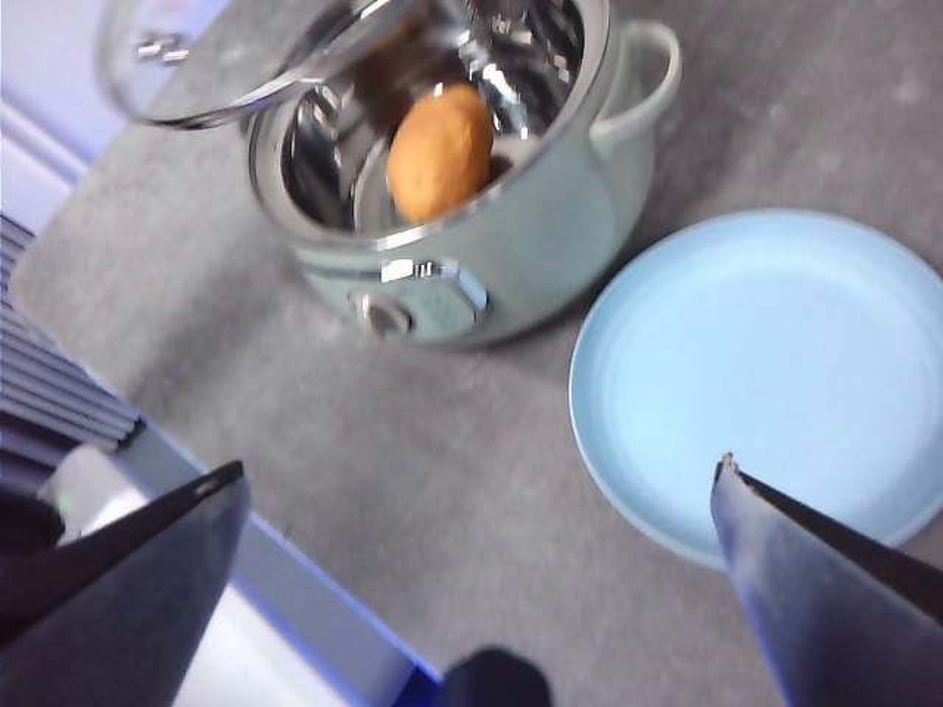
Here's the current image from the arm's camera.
Prompt: In terms of the image's left and right, which way does the plate located at x=771, y=338 go to reach the potato?
[1] right [2] left
Response: 2

Prompt: Is advancing the gripper 70 cm enough to take its fingertips past the potato?
[1] No [2] Yes
Response: 2

Prompt: In this photo, would you say the potato is down or up from the plate located at x=771, y=338?
[1] down [2] up
Response: 2

